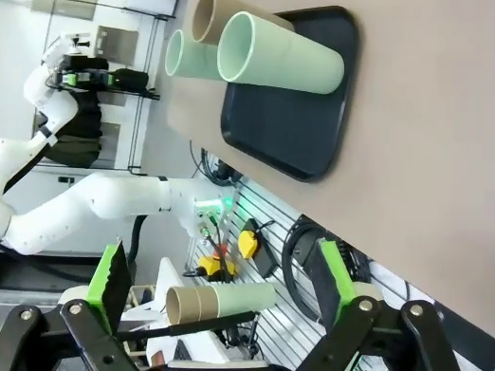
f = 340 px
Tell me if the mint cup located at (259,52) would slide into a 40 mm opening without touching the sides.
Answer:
Nope
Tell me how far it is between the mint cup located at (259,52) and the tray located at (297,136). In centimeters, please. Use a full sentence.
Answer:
The Euclidean distance from the mint cup located at (259,52) to the tray located at (297,136) measures 19.6 cm.
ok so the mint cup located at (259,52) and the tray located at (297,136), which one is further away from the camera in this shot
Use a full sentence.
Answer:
Out of the mint cup located at (259,52) and the tray located at (297,136), the one further from the camera is the tray.
